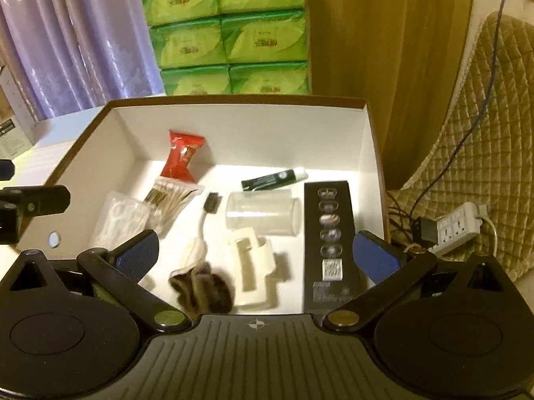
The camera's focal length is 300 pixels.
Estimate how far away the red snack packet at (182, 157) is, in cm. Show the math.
Actual size ≈ 6.4 cm
Edges: (178, 179), (187, 134)
Apparent size = sqrt((187 - 178)^2 + (179 - 134)^2) = 46 px
Distance from the camera = focal length * actual size / apparent size = 300 * 6.4 / 46 = 41.7 cm
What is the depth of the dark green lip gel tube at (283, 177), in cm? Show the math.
Actual size ≈ 8.7 cm
Edges: (242, 188), (306, 172)
Apparent size = sqrt((306 - 242)^2 + (188 - 172)^2) = 66 px
Distance from the camera = focal length * actual size / apparent size = 300 * 8.7 / 66 = 39.5 cm
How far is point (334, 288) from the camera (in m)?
0.206
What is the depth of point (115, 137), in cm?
39.7
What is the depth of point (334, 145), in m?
0.360
